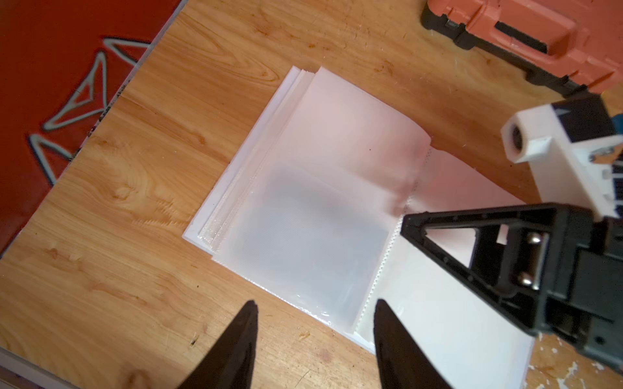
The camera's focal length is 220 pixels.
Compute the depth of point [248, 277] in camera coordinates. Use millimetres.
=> Approximately 238 millimetres.
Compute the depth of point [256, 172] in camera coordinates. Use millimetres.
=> Approximately 264 millimetres.
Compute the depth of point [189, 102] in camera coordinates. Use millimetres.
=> Approximately 275 millimetres.
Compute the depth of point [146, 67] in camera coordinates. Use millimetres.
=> Approximately 280 millimetres.
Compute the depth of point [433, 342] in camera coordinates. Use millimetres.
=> Approximately 245 millimetres.
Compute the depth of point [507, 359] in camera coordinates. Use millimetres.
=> Approximately 249 millimetres.
